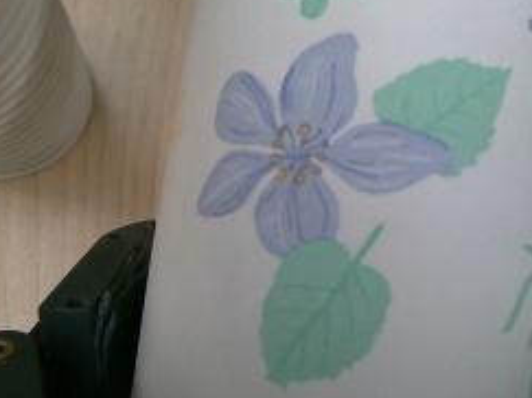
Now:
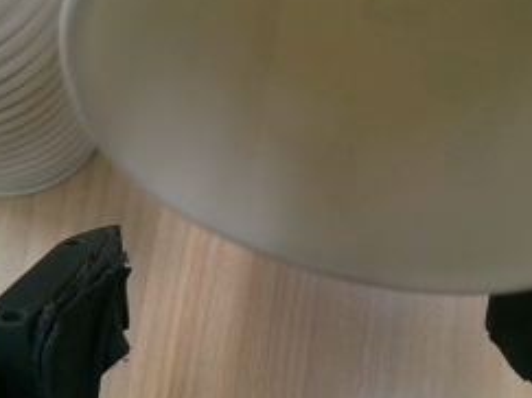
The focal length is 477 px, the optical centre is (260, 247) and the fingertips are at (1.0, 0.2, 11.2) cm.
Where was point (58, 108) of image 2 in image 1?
[50, 91]
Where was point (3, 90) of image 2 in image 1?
out of view
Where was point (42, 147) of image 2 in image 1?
[40, 130]
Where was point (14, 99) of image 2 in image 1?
[8, 95]
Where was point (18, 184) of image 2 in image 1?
[22, 166]
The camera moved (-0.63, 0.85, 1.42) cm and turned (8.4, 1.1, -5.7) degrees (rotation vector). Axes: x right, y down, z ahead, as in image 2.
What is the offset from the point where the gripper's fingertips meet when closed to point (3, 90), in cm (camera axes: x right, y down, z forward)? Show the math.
Same point in image 1: out of view, so can't triangulate
Estimated depth ≈ 11.6 cm
Right of the camera = (x - centre x) × depth / focal length = (3 - 260) × 11.6 / 477 = -6.2 cm
Down from the camera = (y - centre y) × depth / focal length = (90 - 247) × 11.6 / 477 = -3.8 cm
Offset = (right, down, depth) - fingertips = (-6.2, -3.8, 11.6) - (1.0, 0.2, 11.2) = (-7.2, -4.0, 0.4) cm
Between the fingers? no
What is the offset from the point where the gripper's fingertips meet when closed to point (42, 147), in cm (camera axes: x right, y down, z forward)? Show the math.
Same point in image 1: (40, 130)
Lens distortion: small
Without the rotation = (40, 130) rotated by (-8.4, -1.1, 5.7) degrees = (44, 180)
Parallax in y = 180 - 147 = 33 px
Pixels from centre = 180 - 247 = -67 px
Depth = (focal length × move down - pixels from centre × move ahead) / parallax = (477 × 0.85 - (-67) × 1.42) / 33 = (405.45 - (-95.14)) / 33 = 500.59 / 33 = 15.2 cm
Right of the camera = (x - centre x) × depth / focal length = (42 - 260) × 15.2 / 477 = -6.9 cm
Down from the camera = (y - centre y) × depth / focal length = (147 - 247) × 15.2 / 477 = -3.2 cm
Offset = (right, down, depth) - fingertips = (-6.9, -3.2, 15.2) - (1.0, 0.2, 11.2) = (-7.9, -3.4, 4.0) cm
Between the fingers? no
